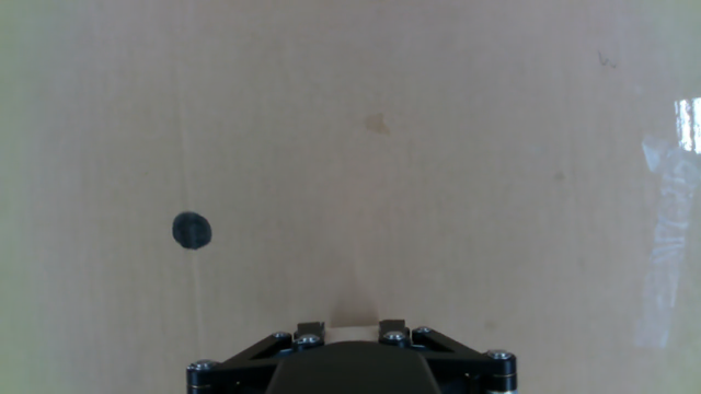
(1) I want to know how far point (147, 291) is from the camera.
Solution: 28.6 cm.
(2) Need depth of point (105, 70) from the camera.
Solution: 28.8 cm.
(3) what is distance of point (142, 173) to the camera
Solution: 28.7 cm.
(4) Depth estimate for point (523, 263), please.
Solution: 28.7 cm.
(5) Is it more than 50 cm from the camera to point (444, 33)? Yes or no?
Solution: No.
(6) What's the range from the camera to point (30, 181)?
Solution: 28.7 cm.
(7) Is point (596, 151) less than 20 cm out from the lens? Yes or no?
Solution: No.
